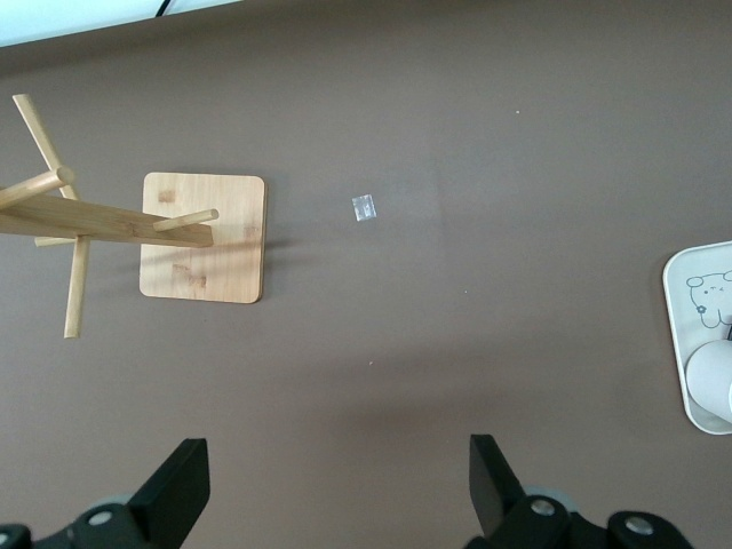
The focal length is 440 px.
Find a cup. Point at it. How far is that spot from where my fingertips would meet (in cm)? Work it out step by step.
Where the fingertips would meet: pixel (341, 446), depth ≈ 16.4 cm
Cup: pixel (711, 383), depth ≈ 48.2 cm
Ahead = object depth - fingertip depth = 48.2 - 16.4 = 31.8 cm
Right of the fingertips ≈ 38.6 cm
Down from the fingertips ≈ 5.2 cm
Distance = √(ahead² + right² + down²) = √(31.8² + 38.6² + 5.2²) = 50.3 cm
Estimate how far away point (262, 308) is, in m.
0.569
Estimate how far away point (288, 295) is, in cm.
56.5
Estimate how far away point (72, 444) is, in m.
0.602
